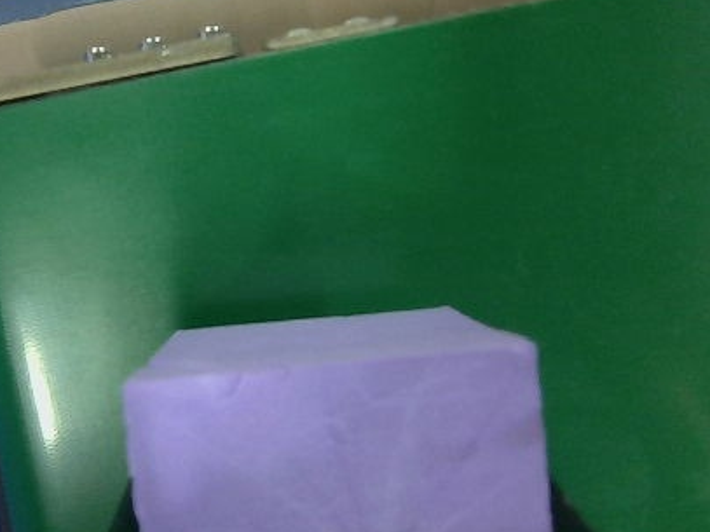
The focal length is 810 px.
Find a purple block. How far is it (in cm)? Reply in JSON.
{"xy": [337, 466], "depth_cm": 12.6}
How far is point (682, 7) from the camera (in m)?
0.189
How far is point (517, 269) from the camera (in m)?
0.189
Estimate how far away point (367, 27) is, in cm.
25.3
